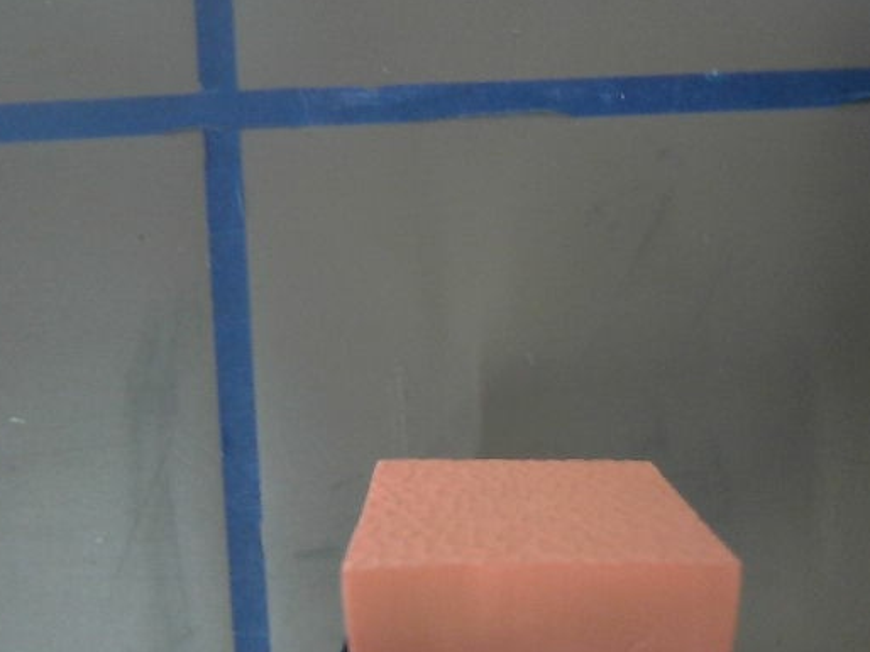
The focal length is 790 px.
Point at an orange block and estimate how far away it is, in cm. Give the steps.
Location: (542, 607)
Opposite edges: (346, 618), (735, 618)
Apparent size = 735 - 346 = 389 px
Real size ≈ 5.7 cm
Distance from the camera = focal length · real size / apparent size = 790 · 5.7 / 389 = 11.6 cm
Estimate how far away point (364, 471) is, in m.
0.214
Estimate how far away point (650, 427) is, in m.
0.212
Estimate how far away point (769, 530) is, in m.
0.215
